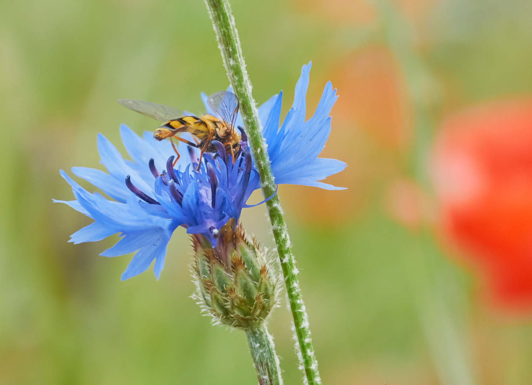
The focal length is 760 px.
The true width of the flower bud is 11 mm.
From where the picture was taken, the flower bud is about 105 mm away.
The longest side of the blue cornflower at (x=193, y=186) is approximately 39 mm.
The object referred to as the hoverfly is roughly 19 mm long.
